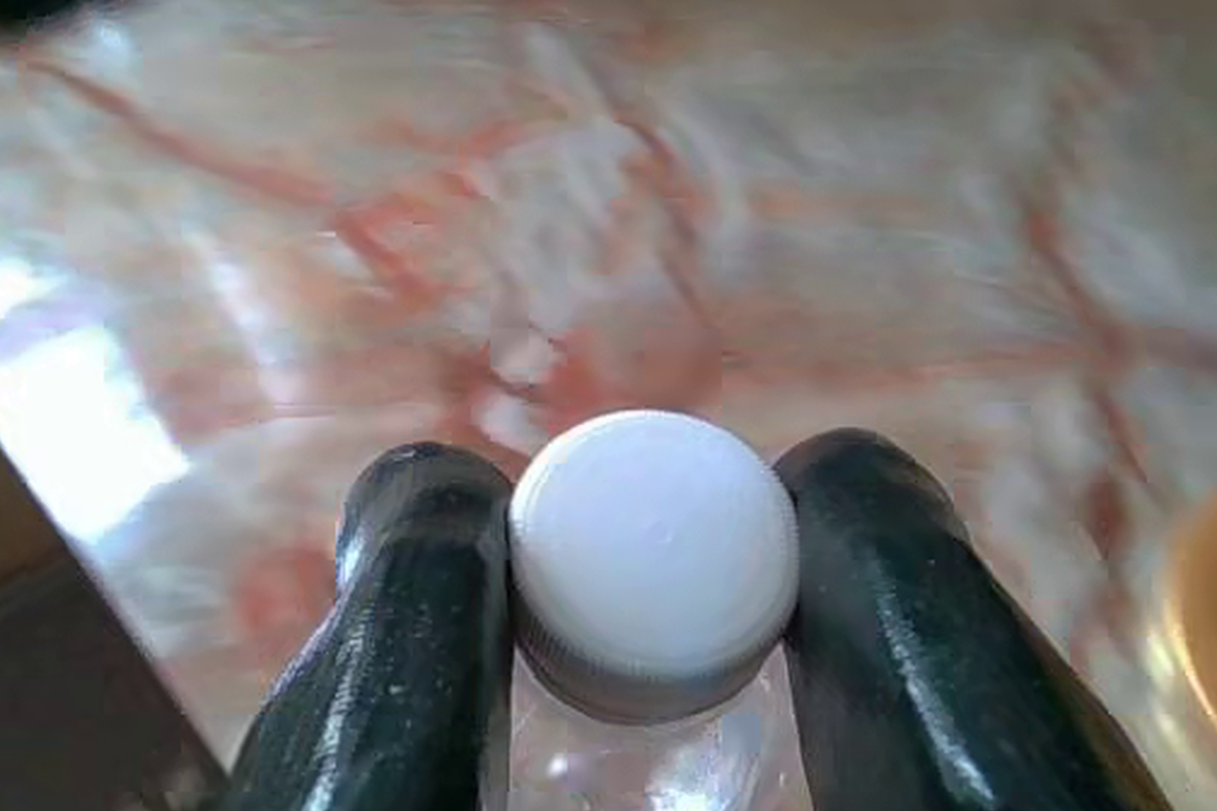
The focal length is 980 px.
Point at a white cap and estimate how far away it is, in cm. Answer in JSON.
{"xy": [650, 527], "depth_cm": 9.3}
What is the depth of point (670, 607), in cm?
8.8
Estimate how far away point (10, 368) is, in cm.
41.8
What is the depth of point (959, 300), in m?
0.399
